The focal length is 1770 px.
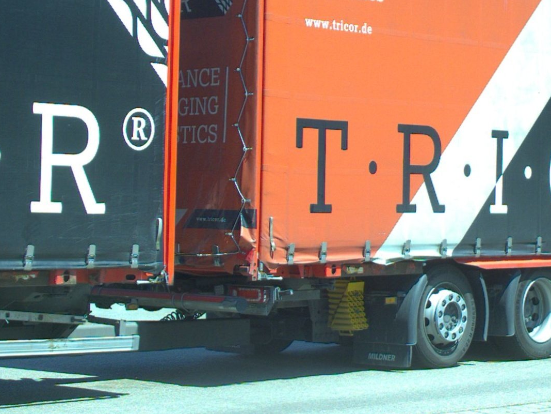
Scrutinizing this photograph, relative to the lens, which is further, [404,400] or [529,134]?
[529,134]

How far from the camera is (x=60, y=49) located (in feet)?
38.9

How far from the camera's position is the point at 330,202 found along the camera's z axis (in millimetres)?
13735

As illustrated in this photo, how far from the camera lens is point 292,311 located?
1506cm

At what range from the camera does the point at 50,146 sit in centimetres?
1182

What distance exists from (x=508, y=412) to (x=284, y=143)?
327 centimetres

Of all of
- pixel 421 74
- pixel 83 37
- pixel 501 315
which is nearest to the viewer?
pixel 83 37

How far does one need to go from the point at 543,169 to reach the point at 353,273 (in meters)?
2.53

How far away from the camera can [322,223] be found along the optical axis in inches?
540

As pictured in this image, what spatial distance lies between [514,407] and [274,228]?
2.36m

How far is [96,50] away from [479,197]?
4328 millimetres

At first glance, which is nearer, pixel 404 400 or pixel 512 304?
pixel 404 400

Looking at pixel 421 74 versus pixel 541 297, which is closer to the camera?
pixel 421 74

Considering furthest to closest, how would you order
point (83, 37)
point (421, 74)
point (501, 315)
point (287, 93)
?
1. point (501, 315)
2. point (421, 74)
3. point (287, 93)
4. point (83, 37)

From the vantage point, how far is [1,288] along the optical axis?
11723 millimetres

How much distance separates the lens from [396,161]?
14330 mm

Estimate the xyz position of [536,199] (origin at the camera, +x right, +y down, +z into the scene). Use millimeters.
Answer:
(2310, -67, 15614)

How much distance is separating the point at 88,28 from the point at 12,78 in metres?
0.69

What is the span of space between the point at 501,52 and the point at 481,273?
191 cm

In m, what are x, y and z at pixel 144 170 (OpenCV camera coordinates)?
(-0.92, -0.25, 12.39)

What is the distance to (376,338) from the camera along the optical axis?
1462 centimetres

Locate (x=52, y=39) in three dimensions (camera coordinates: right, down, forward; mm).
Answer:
(-1468, -1093, 11698)

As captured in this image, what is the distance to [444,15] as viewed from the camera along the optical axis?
1473cm
